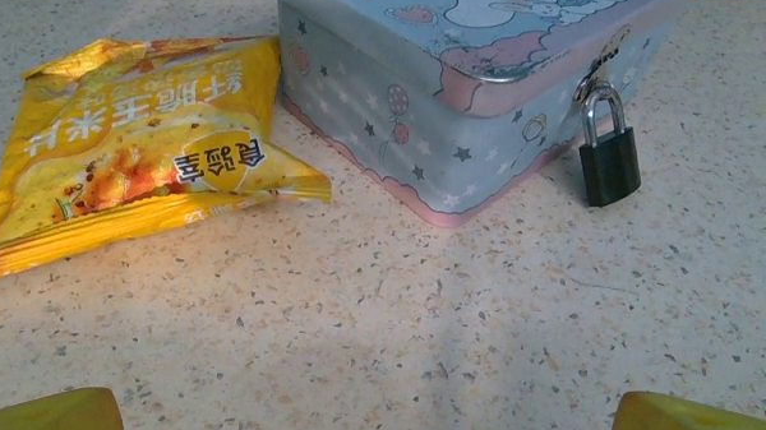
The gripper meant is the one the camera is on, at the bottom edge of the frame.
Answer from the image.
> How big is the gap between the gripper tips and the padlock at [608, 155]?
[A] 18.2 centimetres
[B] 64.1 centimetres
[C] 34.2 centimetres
A
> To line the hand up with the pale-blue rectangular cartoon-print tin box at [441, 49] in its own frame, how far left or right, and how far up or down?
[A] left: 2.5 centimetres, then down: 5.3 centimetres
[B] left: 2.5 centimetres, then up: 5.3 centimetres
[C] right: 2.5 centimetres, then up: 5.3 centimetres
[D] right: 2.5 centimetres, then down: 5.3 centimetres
C
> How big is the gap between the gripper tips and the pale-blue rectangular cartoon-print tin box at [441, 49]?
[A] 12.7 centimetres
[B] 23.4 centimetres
A
